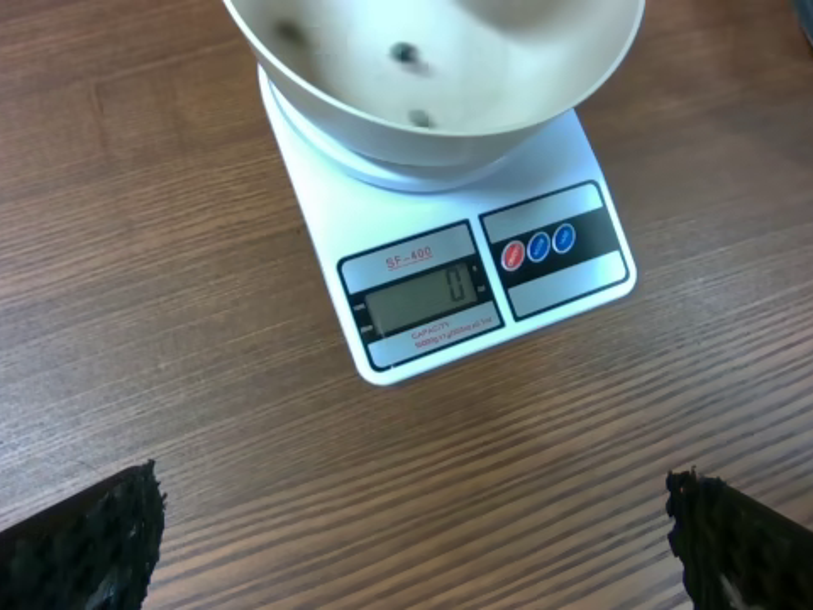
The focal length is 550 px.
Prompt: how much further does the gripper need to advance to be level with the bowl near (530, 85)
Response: 21.3 cm

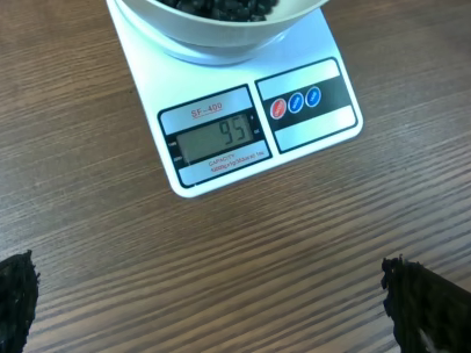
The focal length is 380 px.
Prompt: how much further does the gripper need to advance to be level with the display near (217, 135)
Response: 16.8 cm

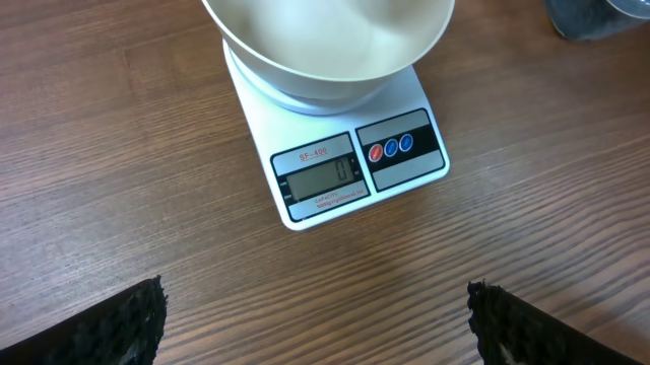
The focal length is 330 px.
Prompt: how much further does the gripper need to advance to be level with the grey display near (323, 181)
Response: 16.4 cm

